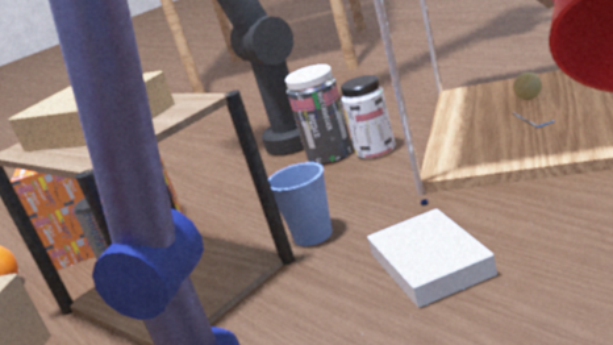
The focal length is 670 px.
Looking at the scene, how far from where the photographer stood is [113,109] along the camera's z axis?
51.7 centimetres

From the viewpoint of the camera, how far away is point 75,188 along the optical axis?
974 millimetres

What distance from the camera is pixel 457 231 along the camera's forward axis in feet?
2.440

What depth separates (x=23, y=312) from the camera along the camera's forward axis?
79.4cm

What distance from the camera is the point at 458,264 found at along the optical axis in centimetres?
68.4

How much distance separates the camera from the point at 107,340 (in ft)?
2.583

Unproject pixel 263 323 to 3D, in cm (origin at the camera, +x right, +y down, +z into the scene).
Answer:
(-4.7, 16.6, 73.1)

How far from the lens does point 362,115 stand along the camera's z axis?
1026 millimetres

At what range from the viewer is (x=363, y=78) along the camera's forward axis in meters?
1.047

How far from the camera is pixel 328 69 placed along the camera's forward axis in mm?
1054
